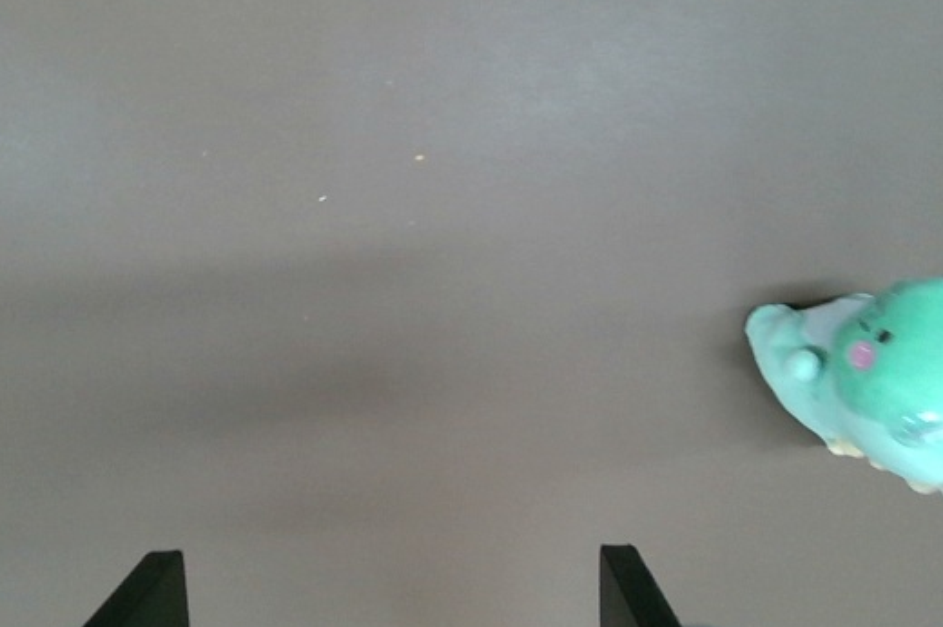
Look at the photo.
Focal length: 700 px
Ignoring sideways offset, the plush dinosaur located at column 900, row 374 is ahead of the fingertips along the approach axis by 0.24 meters.
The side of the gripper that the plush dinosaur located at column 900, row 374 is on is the right.
